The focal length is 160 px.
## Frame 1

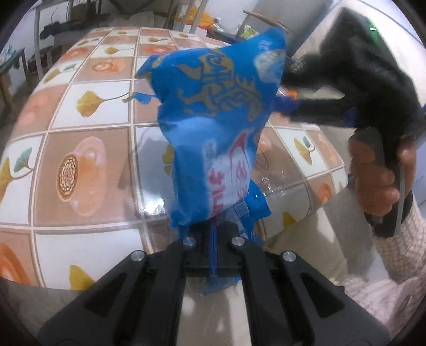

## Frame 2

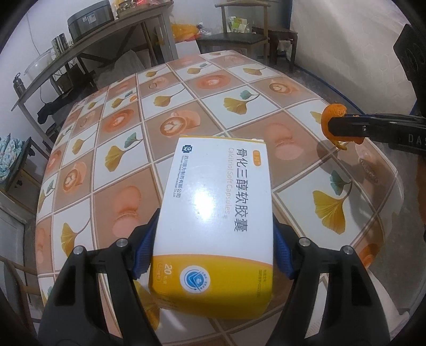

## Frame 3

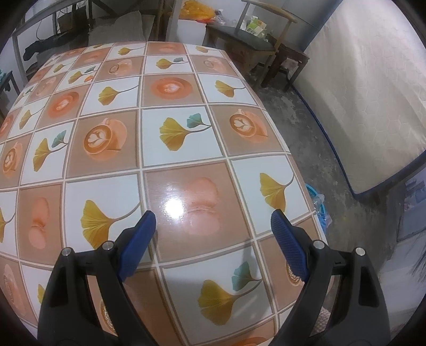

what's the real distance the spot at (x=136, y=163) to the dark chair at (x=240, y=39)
955 millimetres
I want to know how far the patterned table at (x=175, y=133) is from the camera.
196 millimetres
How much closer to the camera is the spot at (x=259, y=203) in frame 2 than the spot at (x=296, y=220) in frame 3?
82 millimetres
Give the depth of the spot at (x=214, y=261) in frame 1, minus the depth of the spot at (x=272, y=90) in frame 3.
-1217 millimetres
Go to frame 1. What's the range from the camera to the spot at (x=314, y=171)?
219 millimetres
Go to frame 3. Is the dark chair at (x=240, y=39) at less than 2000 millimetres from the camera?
Yes
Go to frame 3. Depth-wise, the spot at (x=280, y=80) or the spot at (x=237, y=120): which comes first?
The spot at (x=237, y=120)
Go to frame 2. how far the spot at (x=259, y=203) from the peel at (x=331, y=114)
123 millimetres
